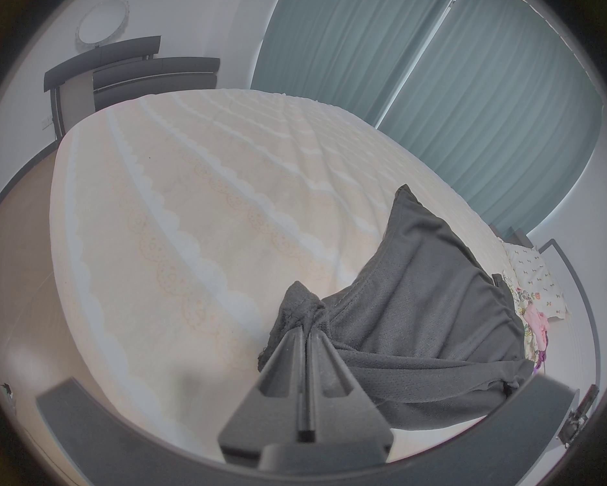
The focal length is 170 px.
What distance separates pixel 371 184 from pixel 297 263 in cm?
22.1

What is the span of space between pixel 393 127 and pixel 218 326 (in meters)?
1.70

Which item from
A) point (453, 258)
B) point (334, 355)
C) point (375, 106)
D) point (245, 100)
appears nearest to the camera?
point (334, 355)

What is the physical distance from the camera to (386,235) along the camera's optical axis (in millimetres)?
185

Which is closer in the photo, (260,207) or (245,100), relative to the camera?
(260,207)

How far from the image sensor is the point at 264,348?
0.08 metres

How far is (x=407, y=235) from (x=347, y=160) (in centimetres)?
18.9

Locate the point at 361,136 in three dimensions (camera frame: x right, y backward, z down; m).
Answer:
(0.206, -0.519, -0.379)

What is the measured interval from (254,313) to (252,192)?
0.11 metres

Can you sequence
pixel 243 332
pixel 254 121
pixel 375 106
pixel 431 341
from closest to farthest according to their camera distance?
pixel 243 332
pixel 431 341
pixel 254 121
pixel 375 106

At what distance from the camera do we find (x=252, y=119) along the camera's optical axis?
0.934 ft

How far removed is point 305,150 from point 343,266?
204 millimetres

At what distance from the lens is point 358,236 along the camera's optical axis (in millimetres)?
169

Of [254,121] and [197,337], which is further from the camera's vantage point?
[254,121]

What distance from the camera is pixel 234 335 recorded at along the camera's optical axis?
82 mm

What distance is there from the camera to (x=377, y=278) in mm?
136

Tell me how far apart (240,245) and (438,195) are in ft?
2.15

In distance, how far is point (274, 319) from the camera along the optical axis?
9.6 cm

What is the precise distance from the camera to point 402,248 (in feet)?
0.57

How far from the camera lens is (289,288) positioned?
110mm

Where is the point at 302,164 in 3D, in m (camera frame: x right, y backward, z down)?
(-0.002, -0.218, -0.107)

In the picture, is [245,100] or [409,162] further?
[409,162]

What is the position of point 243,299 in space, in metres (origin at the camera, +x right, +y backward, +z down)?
(-0.036, -0.096, 0.034)
